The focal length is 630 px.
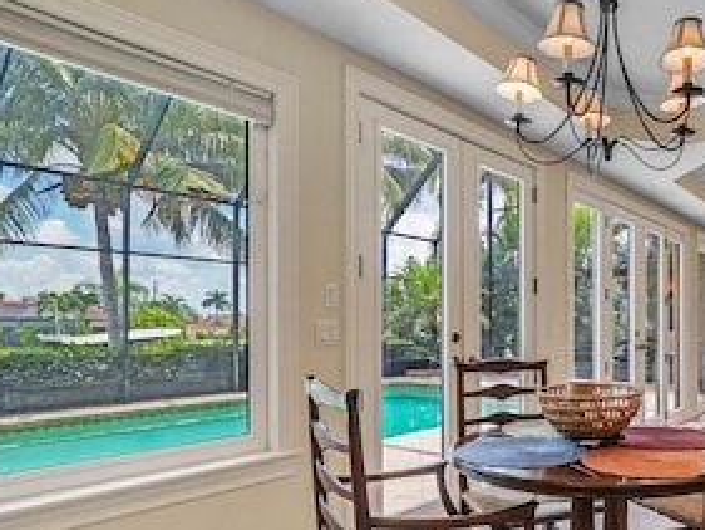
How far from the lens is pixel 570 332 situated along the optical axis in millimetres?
4444

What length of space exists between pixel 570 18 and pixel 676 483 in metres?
1.41

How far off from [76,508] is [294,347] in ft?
3.14

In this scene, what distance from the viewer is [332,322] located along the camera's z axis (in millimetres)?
2911

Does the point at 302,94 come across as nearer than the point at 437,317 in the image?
Yes

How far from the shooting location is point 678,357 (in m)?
6.26

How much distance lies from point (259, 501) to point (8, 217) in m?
1.29

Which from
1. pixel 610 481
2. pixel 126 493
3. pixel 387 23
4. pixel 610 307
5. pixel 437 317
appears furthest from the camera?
pixel 610 307

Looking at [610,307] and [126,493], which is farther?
[610,307]

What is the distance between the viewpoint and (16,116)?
2371mm

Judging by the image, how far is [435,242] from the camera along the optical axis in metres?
3.51

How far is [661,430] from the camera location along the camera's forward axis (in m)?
1.91

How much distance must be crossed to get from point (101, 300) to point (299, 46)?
1307 mm

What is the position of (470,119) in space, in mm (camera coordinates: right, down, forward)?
(716, -817, 3700)

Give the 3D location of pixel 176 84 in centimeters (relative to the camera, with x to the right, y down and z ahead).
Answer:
(-55, -60, 258)

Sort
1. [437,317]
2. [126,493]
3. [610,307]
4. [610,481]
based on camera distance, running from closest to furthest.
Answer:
[610,481] → [126,493] → [437,317] → [610,307]

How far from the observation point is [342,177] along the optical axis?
3.00 meters

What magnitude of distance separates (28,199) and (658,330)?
17.9 ft

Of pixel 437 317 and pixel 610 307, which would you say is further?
pixel 610 307

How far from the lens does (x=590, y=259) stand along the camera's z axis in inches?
195

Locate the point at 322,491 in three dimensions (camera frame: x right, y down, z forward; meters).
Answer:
(-0.07, 0.62, 1.71)

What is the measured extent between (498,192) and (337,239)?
1449 mm

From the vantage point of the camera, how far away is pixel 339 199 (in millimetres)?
2981
